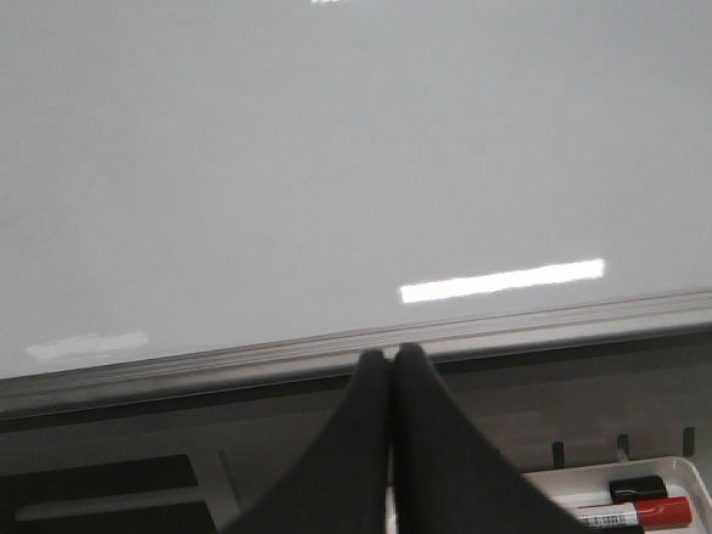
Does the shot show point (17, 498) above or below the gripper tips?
below

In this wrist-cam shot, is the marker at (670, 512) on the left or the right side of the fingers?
right

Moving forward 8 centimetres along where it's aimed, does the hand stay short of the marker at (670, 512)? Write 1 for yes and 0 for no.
1

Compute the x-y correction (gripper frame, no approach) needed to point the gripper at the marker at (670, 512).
right 16.4 centimetres, down 21.0 centimetres

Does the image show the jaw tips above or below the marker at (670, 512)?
above

